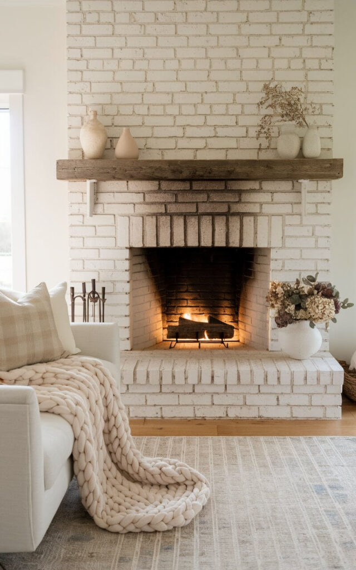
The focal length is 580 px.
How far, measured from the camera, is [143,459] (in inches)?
101

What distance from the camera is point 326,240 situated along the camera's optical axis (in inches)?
151

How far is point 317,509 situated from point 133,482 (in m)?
0.79

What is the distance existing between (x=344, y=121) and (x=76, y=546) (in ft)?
10.5

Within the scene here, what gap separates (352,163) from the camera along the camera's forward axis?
13.2 feet

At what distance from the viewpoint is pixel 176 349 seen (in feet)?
13.2

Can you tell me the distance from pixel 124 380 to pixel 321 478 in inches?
53.2

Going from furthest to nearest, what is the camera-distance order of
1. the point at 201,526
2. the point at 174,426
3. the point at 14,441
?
the point at 174,426 > the point at 201,526 > the point at 14,441

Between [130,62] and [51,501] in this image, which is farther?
[130,62]

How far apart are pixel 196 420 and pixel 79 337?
1.03 metres

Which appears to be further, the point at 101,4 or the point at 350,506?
the point at 101,4

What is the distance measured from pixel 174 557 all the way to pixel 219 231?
225cm

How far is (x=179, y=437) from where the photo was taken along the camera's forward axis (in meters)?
3.24

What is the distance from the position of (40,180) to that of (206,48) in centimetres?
144

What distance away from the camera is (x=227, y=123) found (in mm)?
3793

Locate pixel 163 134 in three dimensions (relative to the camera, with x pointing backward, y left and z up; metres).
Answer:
(-3.81, 0.09, 0.98)

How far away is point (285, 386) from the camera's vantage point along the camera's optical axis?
355 centimetres

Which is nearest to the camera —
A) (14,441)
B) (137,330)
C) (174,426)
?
(14,441)

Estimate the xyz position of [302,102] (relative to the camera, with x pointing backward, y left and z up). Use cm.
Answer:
(-376, -81, 118)

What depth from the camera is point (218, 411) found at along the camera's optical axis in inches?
140

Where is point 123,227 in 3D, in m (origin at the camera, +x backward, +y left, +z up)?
(-3.87, 0.36, 0.38)

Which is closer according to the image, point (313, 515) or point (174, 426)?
point (313, 515)

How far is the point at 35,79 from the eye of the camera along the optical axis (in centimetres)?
404
